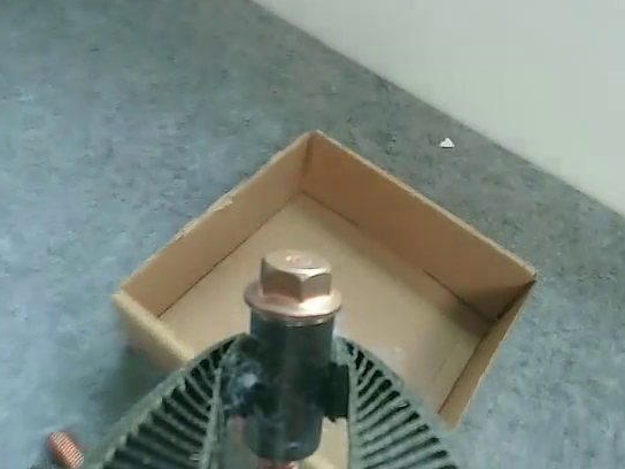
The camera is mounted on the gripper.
* **farther target (pixel (287, 158), pixel (174, 110)):** pixel (174, 110)
* **pixel (298, 217) camera range:** 33.2 cm
* **depth to pixel (620, 347):** 31.2 cm
* **pixel (523, 61) depth (from camera):** 36.2 cm
